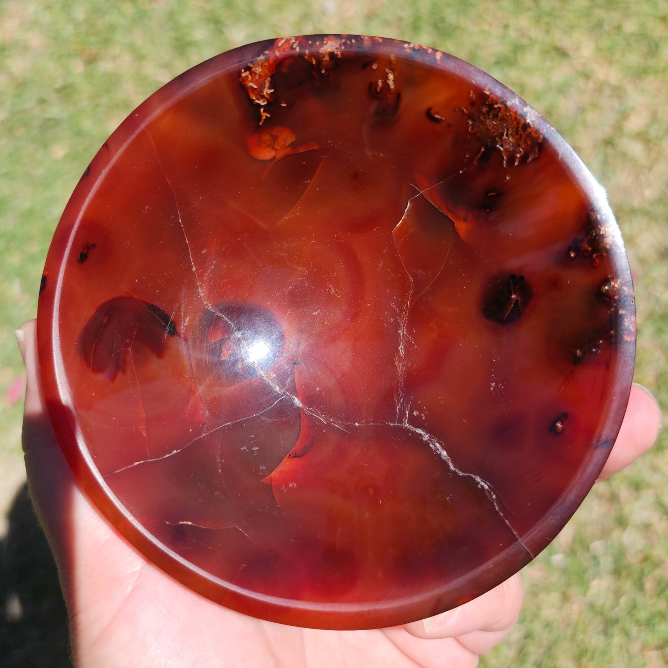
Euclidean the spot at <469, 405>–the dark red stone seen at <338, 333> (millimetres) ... 33
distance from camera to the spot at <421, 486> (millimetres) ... 195
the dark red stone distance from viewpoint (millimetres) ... 210
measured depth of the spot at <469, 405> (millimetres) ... 200
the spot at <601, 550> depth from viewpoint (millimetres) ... 296
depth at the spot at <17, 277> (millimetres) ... 303
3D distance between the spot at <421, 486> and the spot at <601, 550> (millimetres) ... 126
